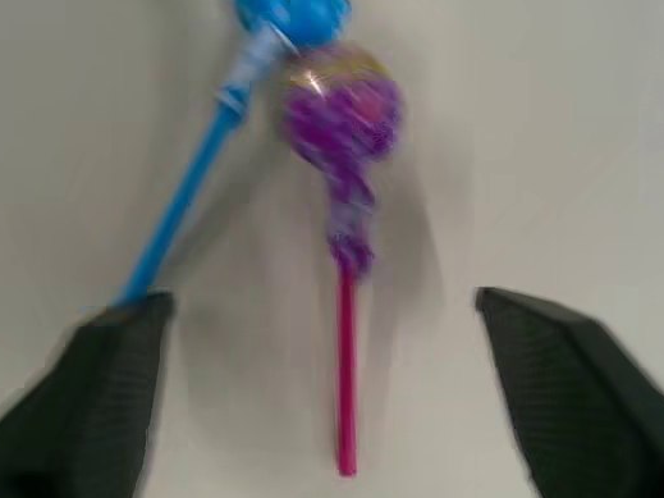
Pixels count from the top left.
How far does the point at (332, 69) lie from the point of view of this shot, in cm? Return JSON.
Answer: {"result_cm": 9.6}
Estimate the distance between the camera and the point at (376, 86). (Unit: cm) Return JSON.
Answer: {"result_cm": 9.9}
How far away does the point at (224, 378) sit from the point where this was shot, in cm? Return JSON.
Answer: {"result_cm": 10.1}
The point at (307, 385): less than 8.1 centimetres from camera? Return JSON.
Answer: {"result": false}
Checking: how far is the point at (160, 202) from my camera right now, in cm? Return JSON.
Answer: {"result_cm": 9.9}
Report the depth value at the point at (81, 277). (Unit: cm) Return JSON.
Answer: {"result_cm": 9.3}
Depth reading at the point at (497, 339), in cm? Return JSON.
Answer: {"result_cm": 9.4}
